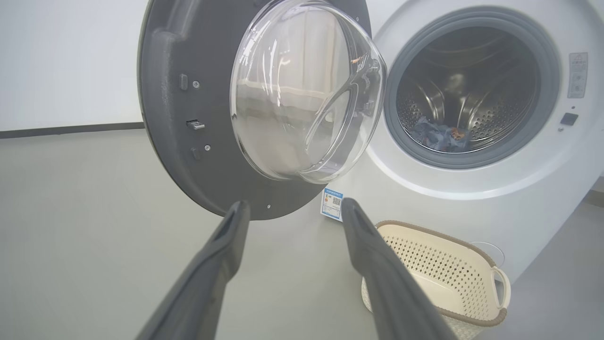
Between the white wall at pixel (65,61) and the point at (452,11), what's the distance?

Approx. 73.5 inches.

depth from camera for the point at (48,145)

Approx. 50.5 inches.

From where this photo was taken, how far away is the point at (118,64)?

Approx. 51.0 inches.

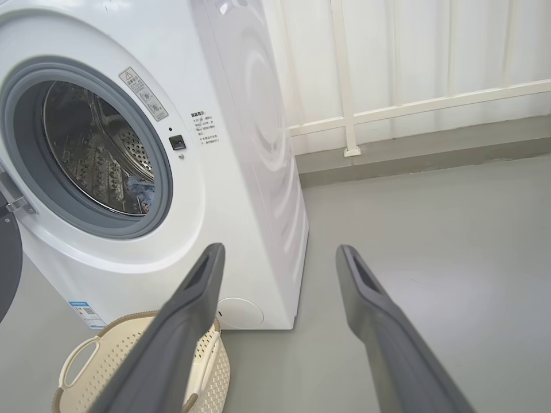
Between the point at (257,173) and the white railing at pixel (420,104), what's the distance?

Approx. 34.6 inches.

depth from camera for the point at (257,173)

Approx. 18.7 inches.

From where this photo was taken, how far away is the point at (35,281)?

Approx. 41.2 inches.

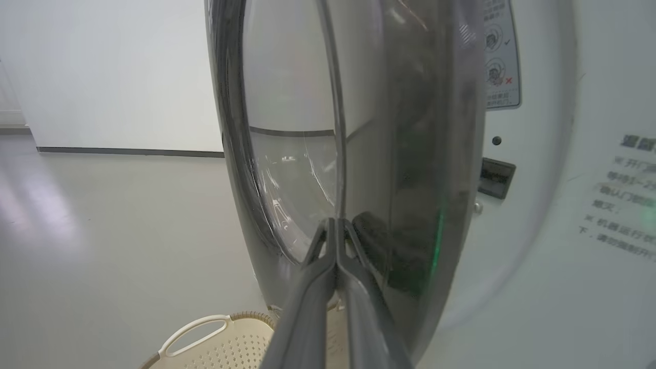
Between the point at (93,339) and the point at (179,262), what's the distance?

Approx. 9.6 inches.

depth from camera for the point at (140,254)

Approx. 28.8 inches.

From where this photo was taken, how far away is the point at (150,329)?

Approx. 20.4 inches.

